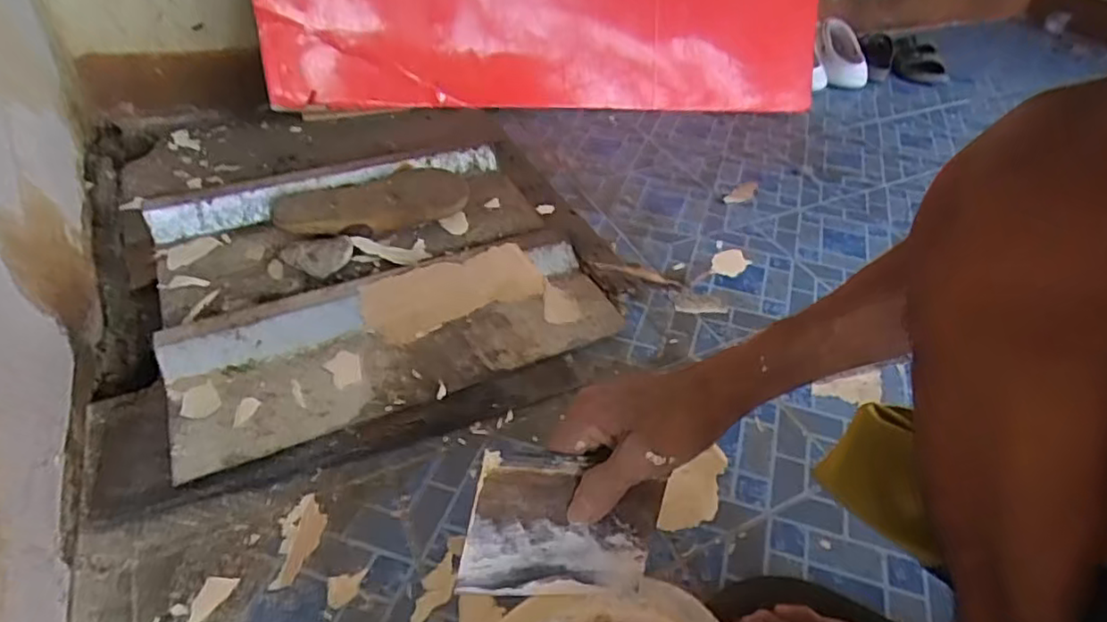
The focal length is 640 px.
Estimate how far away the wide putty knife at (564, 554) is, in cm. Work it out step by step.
Edges: (468, 522), (656, 520)
Physical size across the line of sight ≈ 11.3 cm
Size in the image = √((656 − 468)² + (522 − 520)²) = 188 px
Distance = focal length × physical size ÷ size in the image = 640 × 11.3 ÷ 188 = 38.5 cm
